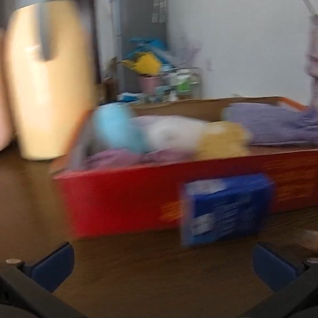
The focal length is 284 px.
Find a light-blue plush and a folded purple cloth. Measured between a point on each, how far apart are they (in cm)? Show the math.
Light-blue plush: pixel (117, 129), depth ≈ 29.8 cm
Folded purple cloth: pixel (275, 124), depth ≈ 33.5 cm
Gap in the image plane ≈ 19.2 cm
Depth gap = 33.5 - 29.8 = 3.7 cm
Distance = √(gap in the image plane² + depth gap²) = √(19.2² + 3.7²) = 19.6 cm
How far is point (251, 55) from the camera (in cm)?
126.2
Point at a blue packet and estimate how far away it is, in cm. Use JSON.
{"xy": [224, 212], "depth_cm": 21.9}
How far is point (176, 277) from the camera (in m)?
0.206
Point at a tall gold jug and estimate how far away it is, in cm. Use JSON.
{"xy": [46, 80], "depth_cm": 36.2}
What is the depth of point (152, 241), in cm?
24.4
